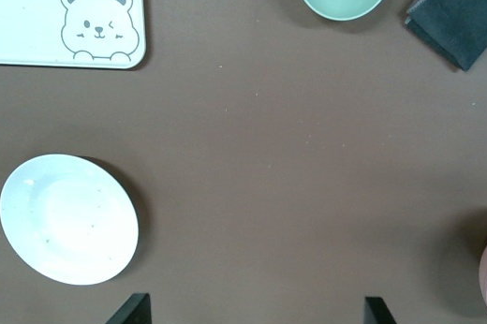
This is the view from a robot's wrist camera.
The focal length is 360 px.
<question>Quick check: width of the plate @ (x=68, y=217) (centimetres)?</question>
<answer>22.7 centimetres</answer>
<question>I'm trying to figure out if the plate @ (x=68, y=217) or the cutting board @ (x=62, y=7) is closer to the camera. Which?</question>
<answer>the cutting board</answer>
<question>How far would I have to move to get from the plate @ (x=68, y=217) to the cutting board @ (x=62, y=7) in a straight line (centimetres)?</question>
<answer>32.6 centimetres</answer>
